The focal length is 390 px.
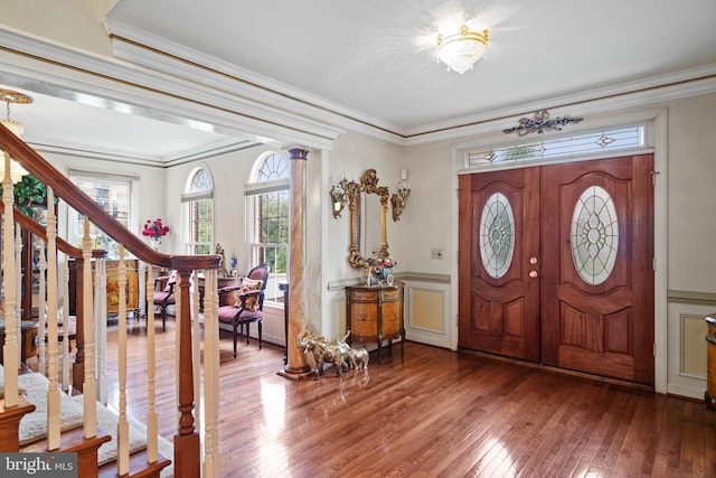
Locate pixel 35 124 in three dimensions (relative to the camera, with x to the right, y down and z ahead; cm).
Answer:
(-413, -146, 502)

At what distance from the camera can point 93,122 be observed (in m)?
4.90

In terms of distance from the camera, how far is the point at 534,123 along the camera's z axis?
4137 millimetres

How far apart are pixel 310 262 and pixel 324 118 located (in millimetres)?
1499

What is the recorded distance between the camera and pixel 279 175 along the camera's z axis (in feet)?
17.6

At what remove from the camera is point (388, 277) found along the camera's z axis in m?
4.56

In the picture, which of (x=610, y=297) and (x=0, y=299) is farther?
(x=610, y=297)

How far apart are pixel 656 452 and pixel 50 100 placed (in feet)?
19.9

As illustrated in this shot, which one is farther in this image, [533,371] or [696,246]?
[533,371]

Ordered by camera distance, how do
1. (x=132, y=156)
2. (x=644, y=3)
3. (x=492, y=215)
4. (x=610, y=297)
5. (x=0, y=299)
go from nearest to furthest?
(x=644, y=3), (x=0, y=299), (x=610, y=297), (x=492, y=215), (x=132, y=156)

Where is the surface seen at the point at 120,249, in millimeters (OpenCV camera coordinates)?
(-964, 41, 1594)

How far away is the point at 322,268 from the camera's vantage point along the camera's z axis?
4090 millimetres

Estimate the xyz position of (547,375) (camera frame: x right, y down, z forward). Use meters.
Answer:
(1.91, 1.37, 3.95)

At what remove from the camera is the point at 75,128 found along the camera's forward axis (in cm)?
515

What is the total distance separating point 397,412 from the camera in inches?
121

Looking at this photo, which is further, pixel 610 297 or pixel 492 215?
pixel 492 215

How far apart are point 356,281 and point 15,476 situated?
11.3ft

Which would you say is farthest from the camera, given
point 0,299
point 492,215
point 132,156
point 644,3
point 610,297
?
point 132,156

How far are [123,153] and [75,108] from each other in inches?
91.9

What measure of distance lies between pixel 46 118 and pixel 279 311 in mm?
3654

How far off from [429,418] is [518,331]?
184cm

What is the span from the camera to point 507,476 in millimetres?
2279

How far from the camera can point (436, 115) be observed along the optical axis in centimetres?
454
